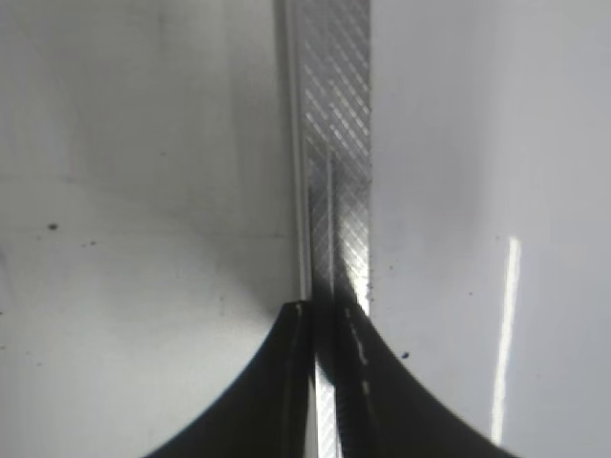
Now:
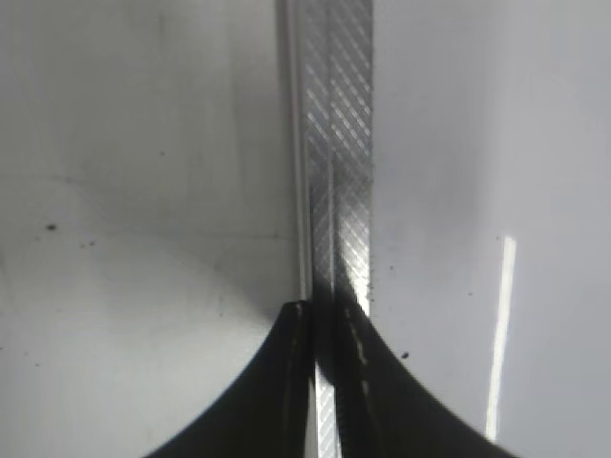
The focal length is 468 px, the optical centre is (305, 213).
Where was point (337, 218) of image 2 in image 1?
[336, 218]
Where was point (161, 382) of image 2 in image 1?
[162, 381]
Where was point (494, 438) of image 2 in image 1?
[498, 440]
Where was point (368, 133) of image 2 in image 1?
[367, 133]
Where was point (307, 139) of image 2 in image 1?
[306, 139]
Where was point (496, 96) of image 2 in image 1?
[496, 95]
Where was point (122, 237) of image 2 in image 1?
[122, 236]
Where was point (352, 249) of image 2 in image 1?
[352, 249]
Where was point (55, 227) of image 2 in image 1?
[56, 227]
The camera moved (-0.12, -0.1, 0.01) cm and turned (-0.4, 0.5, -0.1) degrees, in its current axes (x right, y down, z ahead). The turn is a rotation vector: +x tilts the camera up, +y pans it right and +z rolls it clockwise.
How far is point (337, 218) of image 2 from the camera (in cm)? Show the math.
In image 1: (336, 218)
Lens distortion: small
With the camera's turn undone = (336, 218) rotated by (0.4, -0.5, 0.1) degrees = (332, 215)
Shift in x = 332 - 337 = -5 px, too small to triangulate
Depth by eye ≈ 11.8 cm
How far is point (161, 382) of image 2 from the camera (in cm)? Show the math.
In image 1: (162, 381)
Lens distortion: small
With the camera's turn undone = (162, 381) rotated by (0.4, -0.5, 0.1) degrees = (158, 378)
Shift in y = 378 - 382 = -4 px, too small to triangulate
Depth by eye ≈ 12.9 cm
